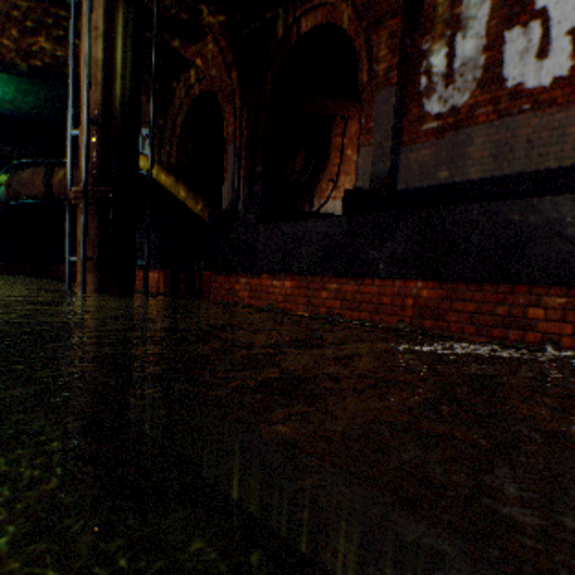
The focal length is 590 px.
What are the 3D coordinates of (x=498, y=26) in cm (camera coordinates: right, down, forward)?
(266, -327, 831)

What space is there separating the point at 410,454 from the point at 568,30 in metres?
5.24

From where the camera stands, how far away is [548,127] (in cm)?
759

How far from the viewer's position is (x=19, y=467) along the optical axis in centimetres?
1206

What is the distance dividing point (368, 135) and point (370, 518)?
628 cm

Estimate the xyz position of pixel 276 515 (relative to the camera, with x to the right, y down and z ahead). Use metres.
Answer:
(-0.17, 3.22, 7.91)

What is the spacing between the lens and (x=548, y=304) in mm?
4879

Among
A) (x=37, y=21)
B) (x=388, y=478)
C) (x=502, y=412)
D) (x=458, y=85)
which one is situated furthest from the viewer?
(x=37, y=21)

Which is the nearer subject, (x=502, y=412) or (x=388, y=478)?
(x=502, y=412)

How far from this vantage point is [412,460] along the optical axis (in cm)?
592

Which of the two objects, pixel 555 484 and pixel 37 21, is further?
pixel 37 21

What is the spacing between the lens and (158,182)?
1582 centimetres

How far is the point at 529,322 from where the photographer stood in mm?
4994

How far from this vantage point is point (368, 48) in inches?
403

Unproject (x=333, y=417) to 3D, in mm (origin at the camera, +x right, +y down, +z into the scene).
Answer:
(526, 1608, 7010)

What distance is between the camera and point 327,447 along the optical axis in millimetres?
7062

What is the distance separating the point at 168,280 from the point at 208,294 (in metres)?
1.50

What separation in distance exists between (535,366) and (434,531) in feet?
6.38

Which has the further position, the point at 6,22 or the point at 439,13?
the point at 6,22

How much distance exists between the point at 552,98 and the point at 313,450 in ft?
16.7

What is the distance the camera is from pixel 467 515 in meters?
5.33

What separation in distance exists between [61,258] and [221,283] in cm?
1185

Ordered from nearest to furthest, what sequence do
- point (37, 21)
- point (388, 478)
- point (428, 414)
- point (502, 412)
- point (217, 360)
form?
point (502, 412), point (428, 414), point (388, 478), point (217, 360), point (37, 21)
